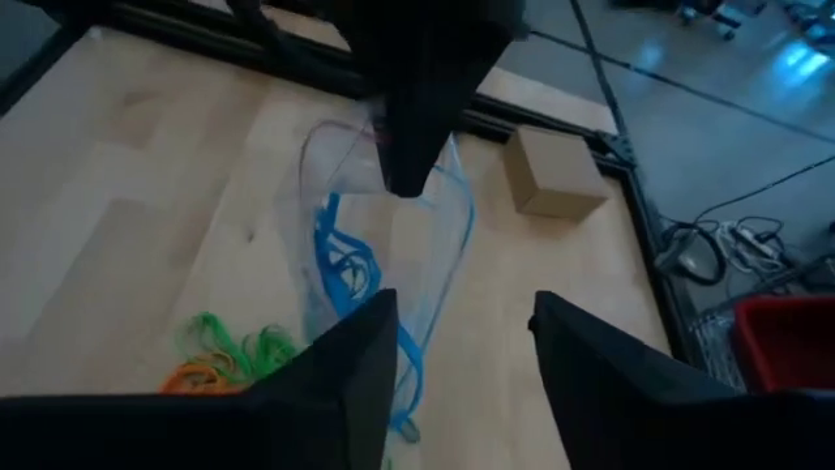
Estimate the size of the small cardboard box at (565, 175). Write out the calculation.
True size ≈ 12.9 cm
Opposite edges: (505, 166), (605, 181)
Size in pixels = sqrt((605 - 505)^2 + (181 - 166)^2) = 101 px
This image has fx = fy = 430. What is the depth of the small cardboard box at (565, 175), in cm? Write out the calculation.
Distance = focal length * true size / size in pixels = 430 * 12.9 / 101 = 54.9 cm
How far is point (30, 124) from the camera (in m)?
0.394
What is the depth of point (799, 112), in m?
3.361
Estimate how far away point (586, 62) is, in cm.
272.2
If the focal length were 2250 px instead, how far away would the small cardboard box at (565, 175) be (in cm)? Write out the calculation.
Distance = focal length * true size / size in pixels = 2250 * 12.9 / 101 = 287.4 cm
